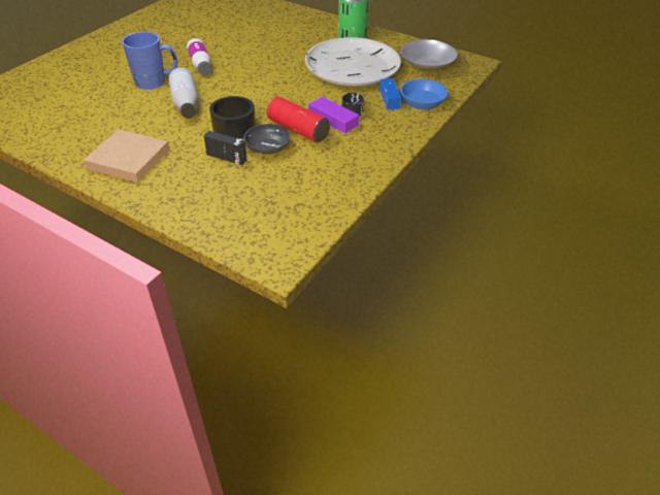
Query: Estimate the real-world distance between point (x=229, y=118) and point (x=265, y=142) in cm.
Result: 8.5
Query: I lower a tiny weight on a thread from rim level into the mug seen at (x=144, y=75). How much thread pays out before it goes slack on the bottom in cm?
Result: 9.9
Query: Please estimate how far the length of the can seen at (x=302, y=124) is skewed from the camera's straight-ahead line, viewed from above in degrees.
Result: 51
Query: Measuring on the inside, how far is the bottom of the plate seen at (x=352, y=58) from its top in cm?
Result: 2.2
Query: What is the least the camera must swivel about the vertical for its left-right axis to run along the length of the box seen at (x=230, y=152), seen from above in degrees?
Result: 24
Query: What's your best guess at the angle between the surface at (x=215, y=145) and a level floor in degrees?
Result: 90
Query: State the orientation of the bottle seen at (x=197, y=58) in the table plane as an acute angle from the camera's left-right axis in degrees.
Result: 70
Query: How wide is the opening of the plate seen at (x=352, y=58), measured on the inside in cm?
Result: 21.9
